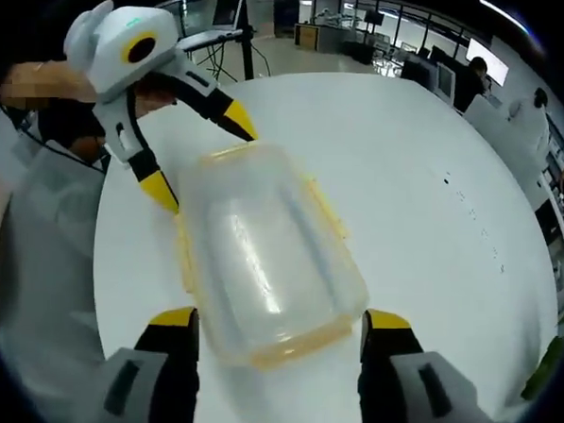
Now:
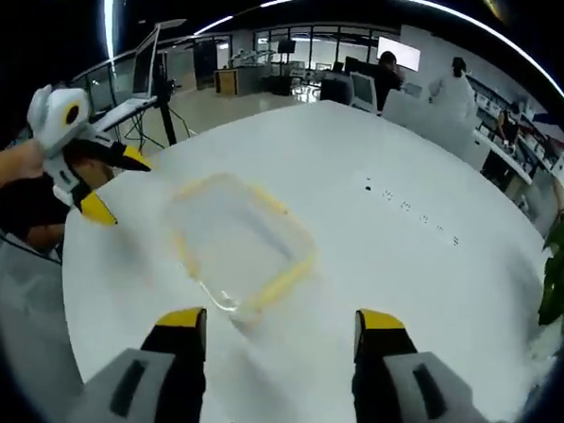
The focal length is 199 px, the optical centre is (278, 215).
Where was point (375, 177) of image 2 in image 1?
[452, 174]
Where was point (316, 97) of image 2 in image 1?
[396, 75]
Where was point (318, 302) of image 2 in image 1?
[382, 279]
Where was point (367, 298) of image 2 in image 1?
[422, 291]
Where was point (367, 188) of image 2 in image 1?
[445, 181]
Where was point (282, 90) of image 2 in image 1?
[364, 58]
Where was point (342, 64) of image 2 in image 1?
[428, 51]
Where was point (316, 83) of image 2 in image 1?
[399, 62]
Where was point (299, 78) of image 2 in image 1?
[381, 52]
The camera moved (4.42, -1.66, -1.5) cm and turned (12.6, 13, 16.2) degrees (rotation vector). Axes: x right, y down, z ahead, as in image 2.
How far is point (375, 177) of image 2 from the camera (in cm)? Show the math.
Match in image 1: (452, 174)
Lens distortion: too large to triangulate
Estimated depth ~ 38.4 cm
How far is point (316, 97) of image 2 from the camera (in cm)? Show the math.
Match in image 1: (396, 75)
Lens distortion: too large to triangulate
Estimated depth ~ 375.9 cm
